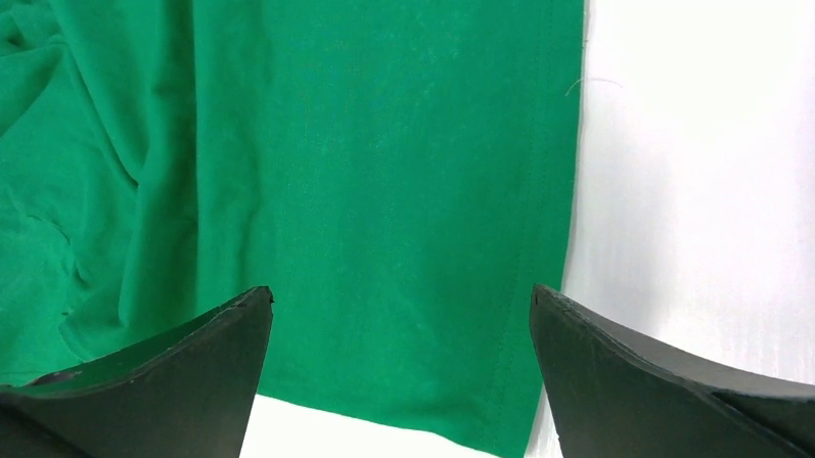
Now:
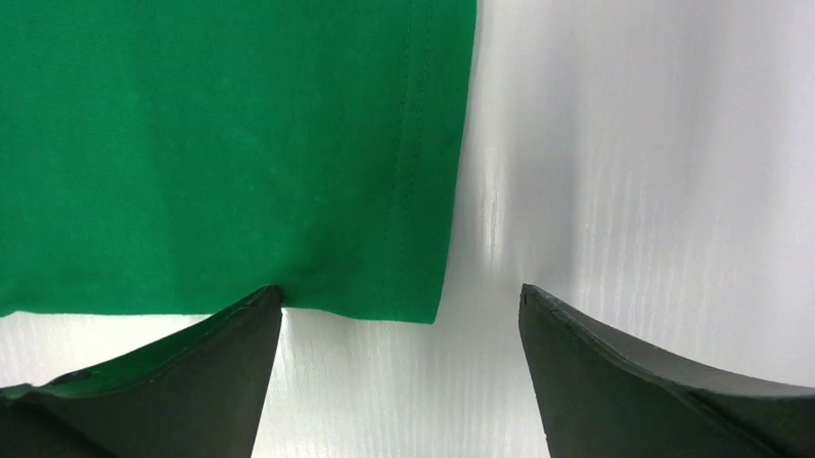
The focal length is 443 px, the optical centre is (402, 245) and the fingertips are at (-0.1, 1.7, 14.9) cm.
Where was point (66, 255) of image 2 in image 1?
[283, 358]
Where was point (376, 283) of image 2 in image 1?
[479, 420]
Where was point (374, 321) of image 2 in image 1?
[474, 450]
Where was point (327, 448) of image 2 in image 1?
out of view
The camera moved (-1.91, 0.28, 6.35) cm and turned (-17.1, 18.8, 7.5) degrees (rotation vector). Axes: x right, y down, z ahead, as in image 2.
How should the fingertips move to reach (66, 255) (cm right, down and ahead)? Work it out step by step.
Match in image 1: (283, 358)
Lens distortion: small
With the camera's turn undone = (283, 358) rotated by (17.1, -18.8, -7.5) degrees = (123, 256)
Shift in x = 123 − 66 = 57 px
Pixels from centre = 123 − 402 = -279 px
Depth = (focal length × move right − pixels from centre × move ahead) ÷ shift = (443 × (-1.91) − (-279) × 6.35) ÷ 57 = (-846.13 − (-1771.65)) ÷ 57 = 925.52 ÷ 57 = 16.2 cm
Right of the camera = (x − centre x) × depth ÷ focal length = (66 − 402) × 16.2 ÷ 443 = -12.3 cm
Down from the camera = (y − centre y) × depth ÷ focal length = (255 − 245) × 16.2 ÷ 443 = 0.4 cm
Offset = (right, down, depth) − fingertips = (-12.3, 0.4, 16.2) − (-0.1, 1.7, 14.9) = (-12.2, -1.3, 1.3) cm
Between the fingers? no
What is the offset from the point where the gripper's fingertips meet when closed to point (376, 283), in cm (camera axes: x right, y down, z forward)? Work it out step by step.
Match in image 1: (479, 420)
Lens distortion: small
With the camera's turn undone = (479, 420) rotated by (17.1, -18.8, -7.5) degrees = (344, 277)
Shift in x = 344 − 376 = -32 px
Pixels from centre = 344 − 402 = -58 px
Depth = (focal length × move right − pixels from centre × move ahead) ÷ shift = (443 × (-1.91) − (-58) × 6.35) ÷ (-32) = (-846.13 − (-368.3)) ÷ (-32) = -477.83 ÷ (-32) = 14.9 cm
Right of the camera = (x − centre x) × depth ÷ focal length = (376 − 402) × 14.9 ÷ 443 = -0.9 cm
Down from the camera = (y − centre y) × depth ÷ focal length = (283 − 245) × 14.9 ÷ 443 = 1.3 cm
Offset = (right, down, depth) − fingertips = (-0.9, 1.3, 14.9) − (-0.1, 1.7, 14.9) = (-0.8, -0.4, 0.0) cm
Between the fingers? yes
